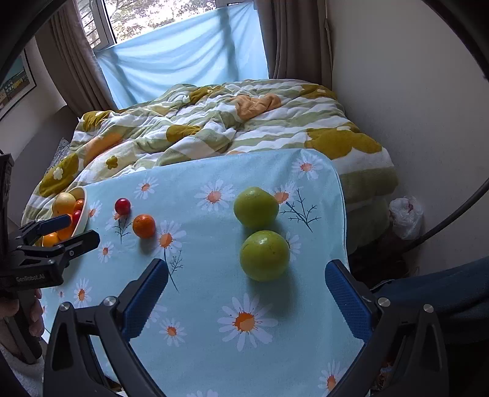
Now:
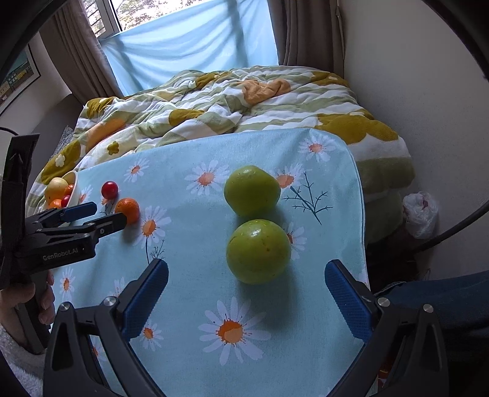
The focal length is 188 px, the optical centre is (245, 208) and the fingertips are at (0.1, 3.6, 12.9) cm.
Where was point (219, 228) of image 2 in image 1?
[229, 238]
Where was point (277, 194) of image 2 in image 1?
[276, 209]
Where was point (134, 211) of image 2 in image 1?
[150, 226]
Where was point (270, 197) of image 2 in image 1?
[271, 212]
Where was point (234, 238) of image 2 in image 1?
[246, 245]
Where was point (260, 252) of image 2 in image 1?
[267, 255]
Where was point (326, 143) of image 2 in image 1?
[315, 162]
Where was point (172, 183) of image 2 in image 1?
[183, 200]
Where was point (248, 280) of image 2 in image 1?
[259, 278]
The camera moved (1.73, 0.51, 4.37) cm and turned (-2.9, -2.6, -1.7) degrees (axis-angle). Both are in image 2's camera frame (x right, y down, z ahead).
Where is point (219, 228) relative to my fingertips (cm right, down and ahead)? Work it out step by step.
Match in image 1: (229, 238)
Lens distortion: small
With the camera's turn undone = (229, 238) rotated by (2.9, 2.6, 1.7) degrees = (237, 228)
Parallax in x = 237 - 219 = 18 px
Pixels from centre = 237 - 245 = -8 px
Depth = (focal length · move right - pixels from centre · move ahead) / parallax = (188 · 1.73 - (-8) · 4.37) / 18 = (325.24 - (-34.96)) / 18 = 360.2 / 18 = 20.0 cm
Right of the camera = (x - centre x) · depth / focal length = (219 - 245) · 20.0 / 188 = -2.8 cm
Down from the camera = (y - centre y) · depth / focal length = (228 - 208) · 20.0 / 188 = 2.1 cm
From the fingertips = (right, down, depth) - fingertips = (-2.8, 2.1, 20.0) - (0.1, 3.6, 12.9) = (-2.9, -1.5, 7.1) cm
Between the fingers? no
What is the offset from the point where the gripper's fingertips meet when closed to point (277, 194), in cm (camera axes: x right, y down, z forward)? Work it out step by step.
Match in image 1: (276, 209)
Lens distortion: small
With the camera's turn undone = (276, 209) rotated by (2.9, 2.6, 1.7) degrees = (285, 201)
Parallax in x = 285 - 277 = 8 px, too small to triangulate
Depth by eye ≈ 16.9 cm
Right of the camera = (x - centre x) · depth / focal length = (277 - 245) · 16.9 / 188 = 2.9 cm
Down from the camera = (y - centre y) · depth / focal length = (194 - 208) · 16.9 / 188 = -1.3 cm
From the fingertips = (right, down, depth) - fingertips = (2.9, -1.3, 16.9) - (0.1, 3.6, 12.9) = (2.8, -4.9, 4.0) cm
Between the fingers? no
